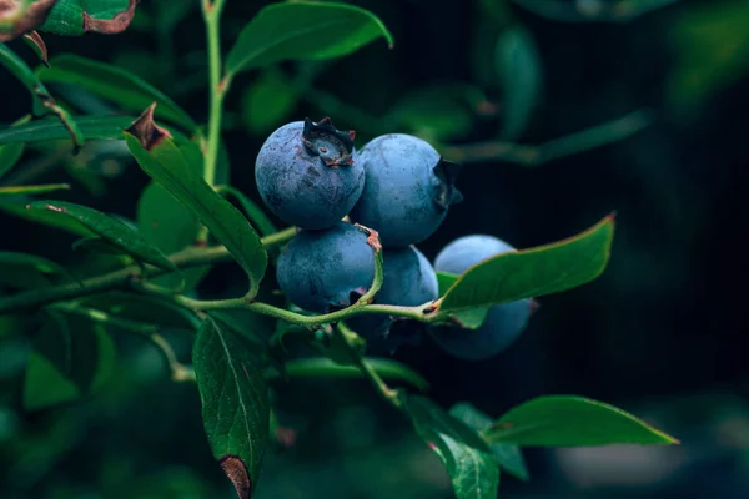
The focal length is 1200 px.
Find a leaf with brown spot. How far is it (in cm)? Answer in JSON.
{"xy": [197, 197], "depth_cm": 14.5}
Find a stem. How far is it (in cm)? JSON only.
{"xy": [323, 317], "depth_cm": 14.4}
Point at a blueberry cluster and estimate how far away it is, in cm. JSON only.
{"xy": [377, 203], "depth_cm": 15.9}
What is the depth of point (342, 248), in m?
0.156
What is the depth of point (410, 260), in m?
0.164
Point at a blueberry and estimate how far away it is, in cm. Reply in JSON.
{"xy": [497, 316], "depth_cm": 18.1}
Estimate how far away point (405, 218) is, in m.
0.159
